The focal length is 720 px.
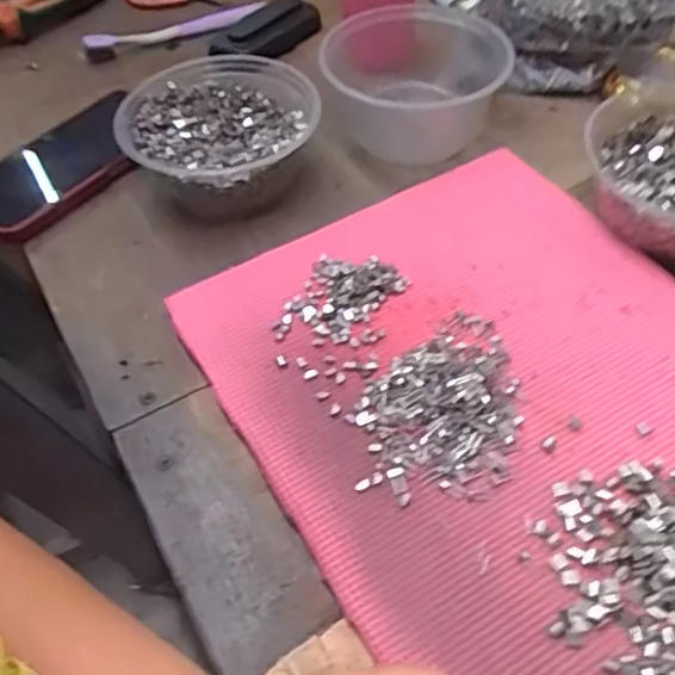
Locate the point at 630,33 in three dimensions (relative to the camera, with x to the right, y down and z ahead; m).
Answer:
(0.219, -0.227, 0.540)

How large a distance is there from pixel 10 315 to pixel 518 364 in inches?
33.15

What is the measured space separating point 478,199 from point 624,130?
0.11m

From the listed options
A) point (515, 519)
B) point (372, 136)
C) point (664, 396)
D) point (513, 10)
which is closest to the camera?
point (515, 519)

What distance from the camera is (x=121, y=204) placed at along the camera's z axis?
1.711 ft

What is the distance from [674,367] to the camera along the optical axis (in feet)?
1.30

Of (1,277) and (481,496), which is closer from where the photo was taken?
(481,496)

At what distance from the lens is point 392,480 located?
362 mm

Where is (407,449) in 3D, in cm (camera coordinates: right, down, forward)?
(3.6, 5.7, 37.1)

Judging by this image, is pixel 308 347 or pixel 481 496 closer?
pixel 481 496

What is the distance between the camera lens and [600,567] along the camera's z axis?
329 millimetres

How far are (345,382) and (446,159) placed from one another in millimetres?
235

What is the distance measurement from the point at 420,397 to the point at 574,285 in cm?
12.9

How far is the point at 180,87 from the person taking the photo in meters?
0.53

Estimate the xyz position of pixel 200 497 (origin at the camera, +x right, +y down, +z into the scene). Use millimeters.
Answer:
(-72, 85, 382)

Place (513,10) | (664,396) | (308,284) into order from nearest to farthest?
(664,396)
(308,284)
(513,10)

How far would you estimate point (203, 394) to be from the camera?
0.42m

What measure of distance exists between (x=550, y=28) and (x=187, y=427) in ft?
1.36

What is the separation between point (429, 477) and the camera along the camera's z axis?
363mm

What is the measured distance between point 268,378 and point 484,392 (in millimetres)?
119

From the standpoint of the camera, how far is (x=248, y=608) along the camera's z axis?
1.125 feet

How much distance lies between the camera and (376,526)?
351 millimetres

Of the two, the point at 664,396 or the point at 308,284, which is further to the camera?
the point at 308,284
